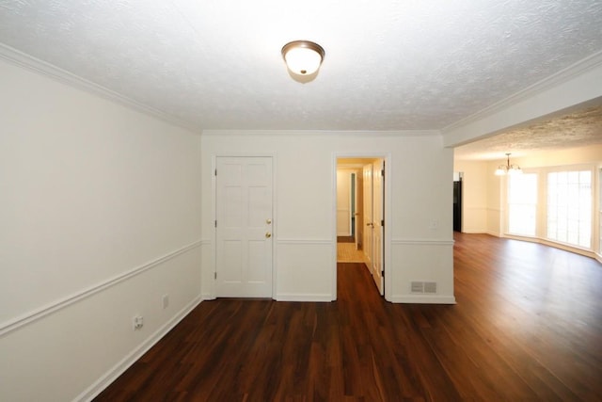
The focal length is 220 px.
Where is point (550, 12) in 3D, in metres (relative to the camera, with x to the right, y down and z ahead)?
(1.15, -0.86, 1.03)

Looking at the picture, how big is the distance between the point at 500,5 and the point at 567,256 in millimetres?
7237

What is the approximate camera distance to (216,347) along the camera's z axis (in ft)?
7.54

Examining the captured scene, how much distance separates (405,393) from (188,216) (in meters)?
2.95

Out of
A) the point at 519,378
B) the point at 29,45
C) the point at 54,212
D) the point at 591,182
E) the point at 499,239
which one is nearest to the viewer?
the point at 29,45

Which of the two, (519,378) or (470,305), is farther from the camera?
(470,305)

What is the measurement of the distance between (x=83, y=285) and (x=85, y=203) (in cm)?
62

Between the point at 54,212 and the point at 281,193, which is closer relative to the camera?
the point at 54,212

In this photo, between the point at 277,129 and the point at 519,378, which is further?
the point at 277,129

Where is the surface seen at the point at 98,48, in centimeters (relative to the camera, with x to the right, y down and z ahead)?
(-120, -90, 132)

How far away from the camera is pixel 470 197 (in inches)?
317

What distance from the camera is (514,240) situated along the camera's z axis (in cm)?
695

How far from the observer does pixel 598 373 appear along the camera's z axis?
1.96 m

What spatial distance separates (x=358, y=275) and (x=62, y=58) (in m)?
4.51

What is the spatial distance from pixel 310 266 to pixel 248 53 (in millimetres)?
2744

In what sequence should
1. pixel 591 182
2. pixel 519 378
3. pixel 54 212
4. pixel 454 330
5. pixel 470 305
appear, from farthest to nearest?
pixel 591 182 > pixel 470 305 > pixel 454 330 > pixel 519 378 > pixel 54 212

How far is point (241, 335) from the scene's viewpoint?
8.18 ft

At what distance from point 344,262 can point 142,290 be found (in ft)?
12.7

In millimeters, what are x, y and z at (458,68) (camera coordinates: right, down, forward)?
(1062, -894, 1511)

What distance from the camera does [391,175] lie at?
10.7 ft

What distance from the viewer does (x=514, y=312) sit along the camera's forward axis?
295cm

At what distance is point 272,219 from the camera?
10.9 ft

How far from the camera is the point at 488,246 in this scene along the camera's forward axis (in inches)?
247
